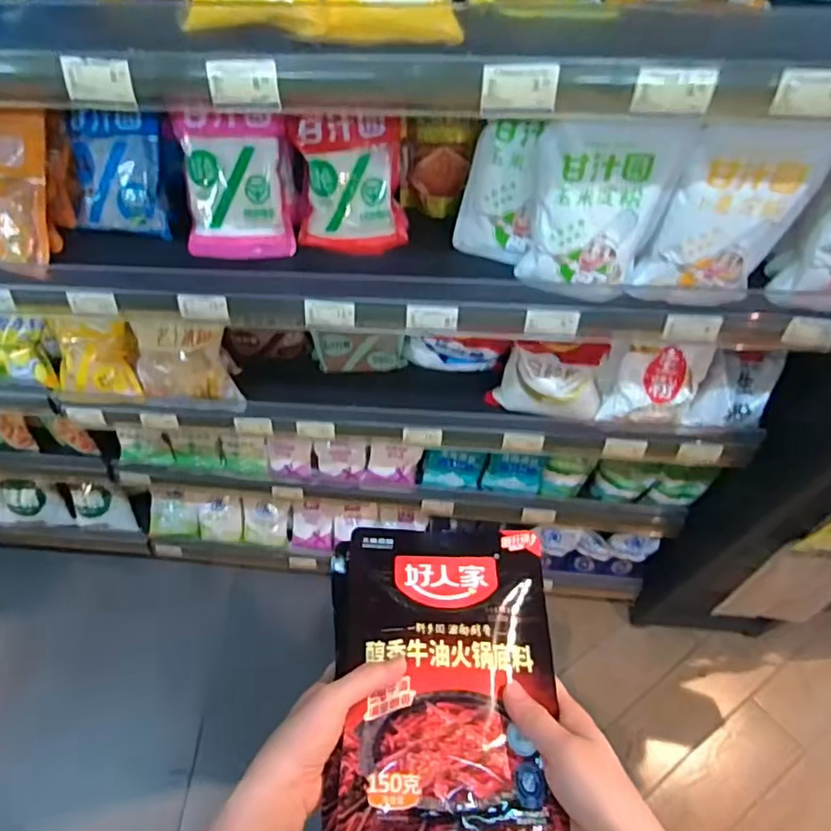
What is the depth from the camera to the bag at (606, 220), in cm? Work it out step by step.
Edges: (627, 118), (590, 300)
Physical span parallel to the image plane ~ 21.4 cm
Apparent span = sqrt((627 - 590)**2 + (300 - 118)**2) = 186 px
Focal length ~ 590 px
Distance from the camera = focal length * physical span / apparent span = 590 * 21.4 / 186 = 67.9 cm
